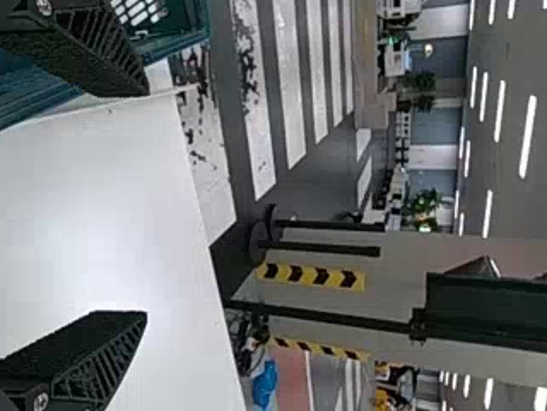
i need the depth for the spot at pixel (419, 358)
2.51 m
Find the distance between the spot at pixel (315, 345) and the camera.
2.81 m
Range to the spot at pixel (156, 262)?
0.57 m
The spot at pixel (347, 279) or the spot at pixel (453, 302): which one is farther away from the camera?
The spot at pixel (347, 279)
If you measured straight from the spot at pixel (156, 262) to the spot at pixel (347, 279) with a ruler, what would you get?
2.12 m
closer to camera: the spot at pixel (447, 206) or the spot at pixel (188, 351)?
The spot at pixel (188, 351)
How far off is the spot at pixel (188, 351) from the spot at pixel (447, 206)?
14.62 m
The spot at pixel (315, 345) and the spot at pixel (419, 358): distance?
0.75 m
